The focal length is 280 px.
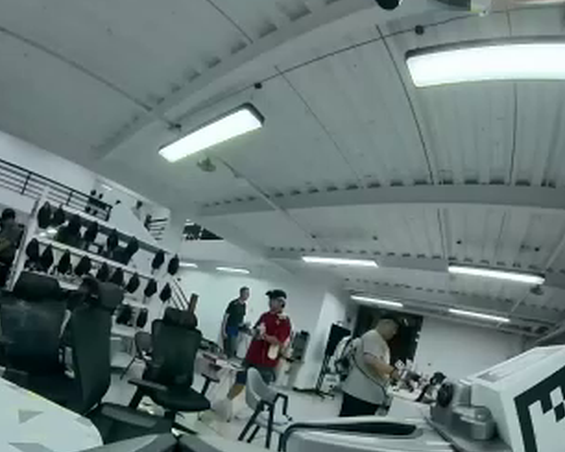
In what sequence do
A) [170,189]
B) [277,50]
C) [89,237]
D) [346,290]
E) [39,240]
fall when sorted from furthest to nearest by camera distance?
[346,290], [170,189], [89,237], [39,240], [277,50]

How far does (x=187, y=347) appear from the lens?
7.501 ft

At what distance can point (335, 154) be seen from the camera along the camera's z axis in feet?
9.50

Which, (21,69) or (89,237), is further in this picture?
(89,237)

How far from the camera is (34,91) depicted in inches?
84.18

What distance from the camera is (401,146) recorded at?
259.1 centimetres

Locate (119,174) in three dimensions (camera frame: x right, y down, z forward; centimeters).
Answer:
(-228.8, -86.0, 365.4)

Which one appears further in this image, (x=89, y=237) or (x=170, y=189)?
(x=170, y=189)

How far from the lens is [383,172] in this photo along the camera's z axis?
301.2cm

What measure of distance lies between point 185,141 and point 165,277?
77.23 inches

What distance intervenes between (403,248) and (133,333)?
4.19 metres

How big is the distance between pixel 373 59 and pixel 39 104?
10.572ft

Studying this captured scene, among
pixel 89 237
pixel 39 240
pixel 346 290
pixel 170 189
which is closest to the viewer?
pixel 39 240

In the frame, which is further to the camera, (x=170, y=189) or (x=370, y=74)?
(x=170, y=189)

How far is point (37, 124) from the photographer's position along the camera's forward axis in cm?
264.6

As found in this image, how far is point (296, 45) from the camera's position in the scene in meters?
1.69

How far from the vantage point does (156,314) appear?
335.7cm

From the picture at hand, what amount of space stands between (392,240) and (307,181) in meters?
1.82

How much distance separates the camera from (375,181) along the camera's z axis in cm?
318.6

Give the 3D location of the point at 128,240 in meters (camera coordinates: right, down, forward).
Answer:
(-1.864, 0.121, 3.098)

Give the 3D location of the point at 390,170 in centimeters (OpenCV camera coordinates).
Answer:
(108.0, -56.2, 295.0)

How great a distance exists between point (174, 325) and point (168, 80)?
2.19 meters

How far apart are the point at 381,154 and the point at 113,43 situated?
242.5 centimetres
